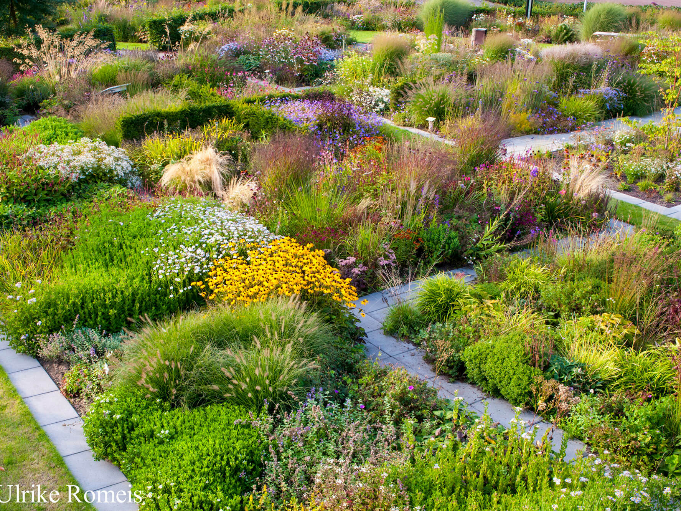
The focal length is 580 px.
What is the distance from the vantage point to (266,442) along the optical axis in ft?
10.9

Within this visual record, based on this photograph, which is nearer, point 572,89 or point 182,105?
point 182,105

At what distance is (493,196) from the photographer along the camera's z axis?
663cm

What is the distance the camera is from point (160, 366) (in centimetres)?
380

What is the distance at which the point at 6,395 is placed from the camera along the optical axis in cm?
410

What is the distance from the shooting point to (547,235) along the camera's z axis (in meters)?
6.29

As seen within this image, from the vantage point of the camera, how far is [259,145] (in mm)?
7625

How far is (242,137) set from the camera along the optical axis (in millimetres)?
8595

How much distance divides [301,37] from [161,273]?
12.1 m

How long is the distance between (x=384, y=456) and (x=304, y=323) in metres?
1.24

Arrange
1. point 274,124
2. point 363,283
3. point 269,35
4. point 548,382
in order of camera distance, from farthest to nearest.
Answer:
point 269,35 > point 274,124 > point 363,283 > point 548,382

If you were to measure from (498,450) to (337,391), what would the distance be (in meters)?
1.12

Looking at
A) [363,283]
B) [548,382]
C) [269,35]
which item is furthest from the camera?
[269,35]

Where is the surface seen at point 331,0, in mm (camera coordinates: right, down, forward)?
(-392, -10904, 24889)

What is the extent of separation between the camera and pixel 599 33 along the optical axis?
18.1m

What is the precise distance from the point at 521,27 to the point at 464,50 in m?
8.85

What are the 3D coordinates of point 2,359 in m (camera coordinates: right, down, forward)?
(-2.60, 0.80, 4.52)

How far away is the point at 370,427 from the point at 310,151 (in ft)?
14.1

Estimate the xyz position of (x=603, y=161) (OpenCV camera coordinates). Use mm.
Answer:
(3710, -1325, 8104)

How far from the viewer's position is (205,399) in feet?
12.8

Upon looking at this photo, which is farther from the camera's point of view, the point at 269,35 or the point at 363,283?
the point at 269,35

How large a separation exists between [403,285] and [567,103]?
7.49 m

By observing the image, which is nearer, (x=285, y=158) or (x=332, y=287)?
(x=332, y=287)
